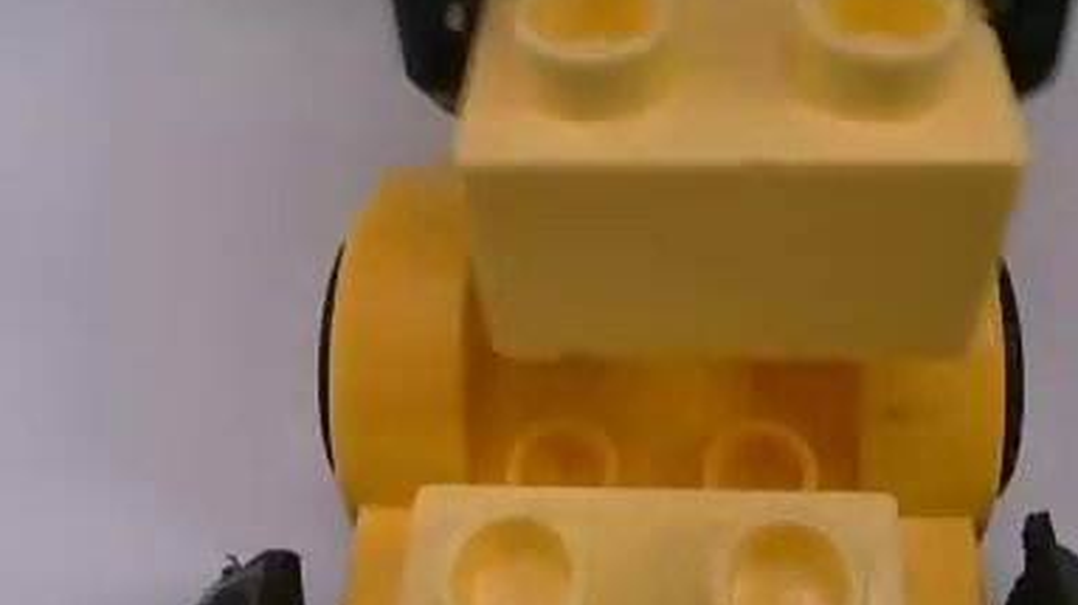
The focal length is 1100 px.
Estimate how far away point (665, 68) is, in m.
0.066
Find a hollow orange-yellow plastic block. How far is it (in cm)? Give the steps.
Pixel: (738, 139)
Edges: (465, 92), (1011, 92)
Apparent span = 1011 − 465 = 546 px
Actual span ≈ 3.3 cm
Distance = focal length × actual span ÷ apparent span = 1100 × 3.3 ÷ 546 = 6.6 cm
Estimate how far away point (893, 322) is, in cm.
7.2
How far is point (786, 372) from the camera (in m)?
0.089
